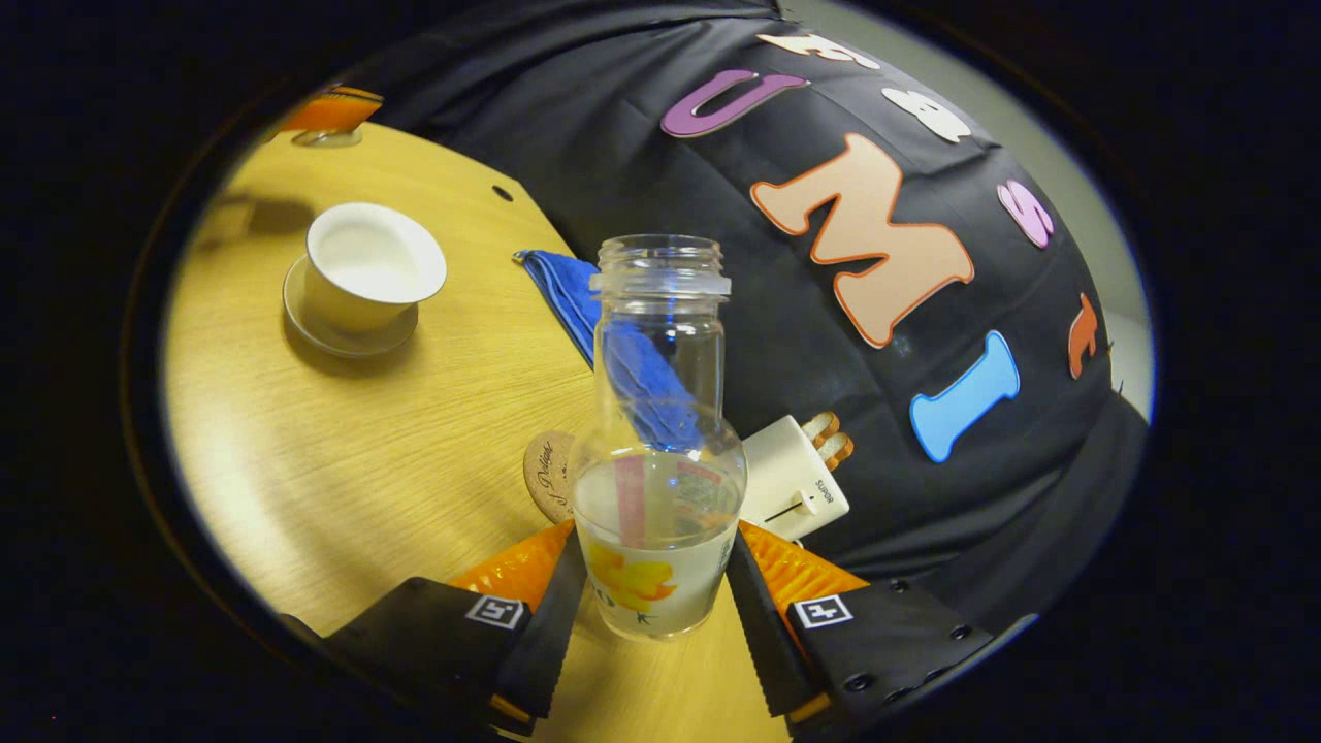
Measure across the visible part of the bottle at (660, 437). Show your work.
Physical span ≈ 5.2 cm
Edge pixels: (578, 437), (738, 437)
Span in pixels = 738 - 578 = 160 px
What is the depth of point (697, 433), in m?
0.096
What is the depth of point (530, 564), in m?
0.095
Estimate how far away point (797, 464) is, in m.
0.333
